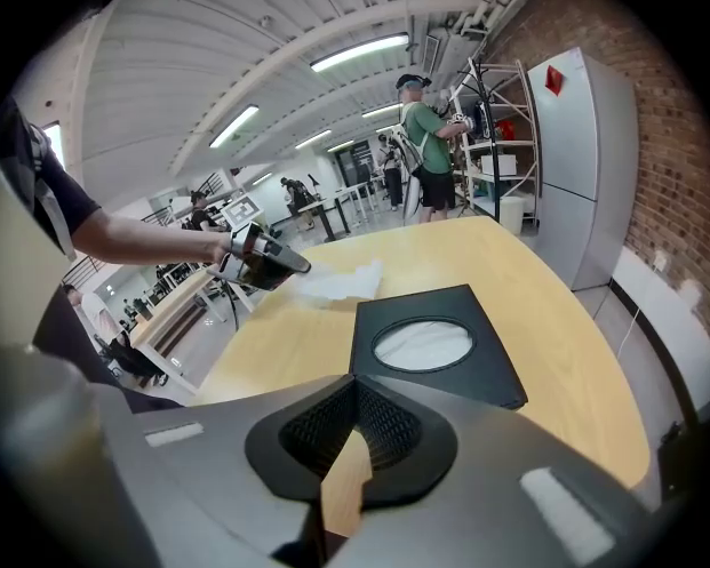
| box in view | yes |
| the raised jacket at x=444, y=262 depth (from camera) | not in the image |
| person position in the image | x=425, y=140 |
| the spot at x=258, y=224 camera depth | 27.6 centimeters |
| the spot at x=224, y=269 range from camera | 25.3 centimeters |
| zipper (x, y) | no zipper in this image |
